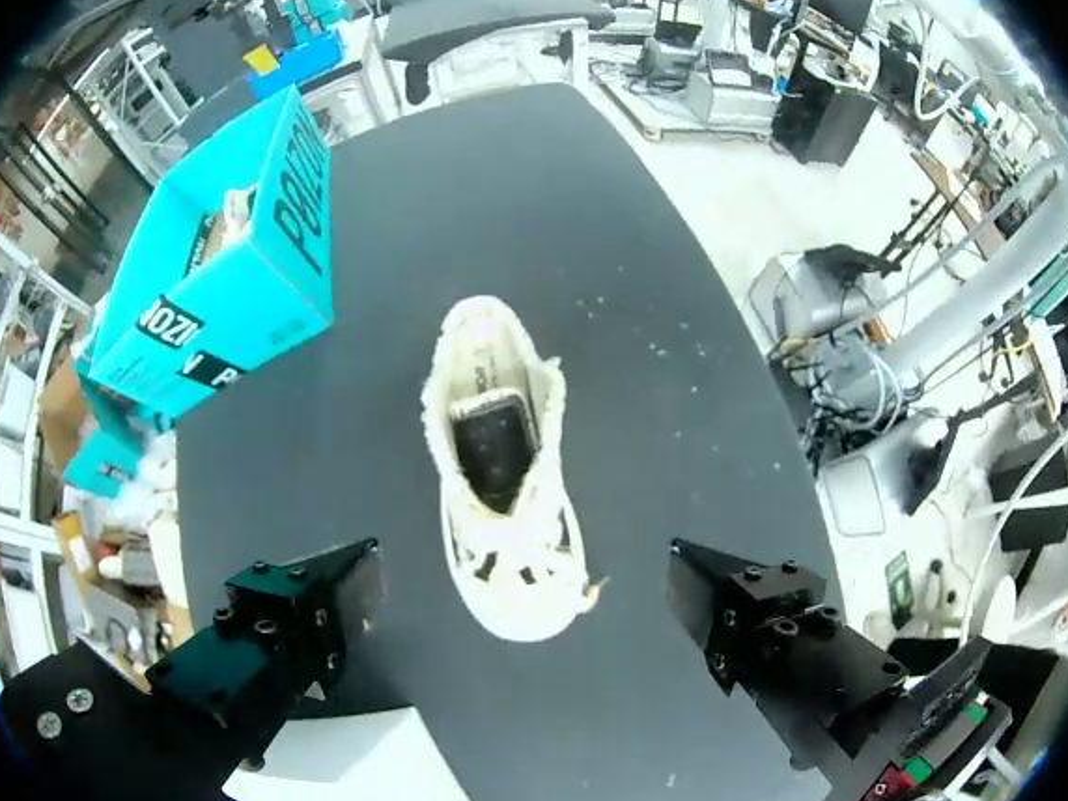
**Question:** For an arm entering from the right edge of the camera's view, which of the sneaker or the teal shoebox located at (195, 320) is first in line?
**Answer:** The sneaker

**Question:** If some code reports x(the sneaker) > x(the teal shoebox) for this photo, which way across the image, right or left, does its x-axis run?
**Answer:** Right

